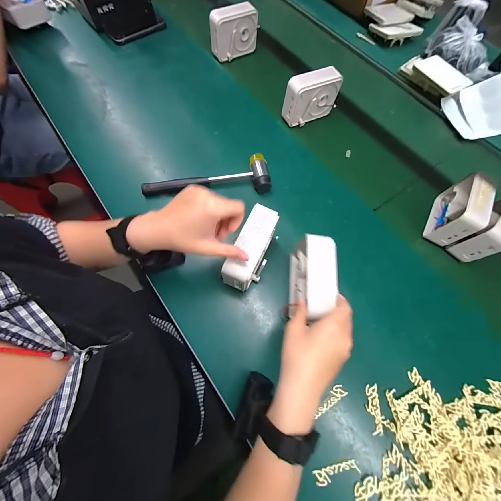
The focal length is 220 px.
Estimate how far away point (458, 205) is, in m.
0.41
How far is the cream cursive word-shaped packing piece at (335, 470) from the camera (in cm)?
31.0
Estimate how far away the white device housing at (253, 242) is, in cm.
36.6
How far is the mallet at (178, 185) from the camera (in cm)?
47.2
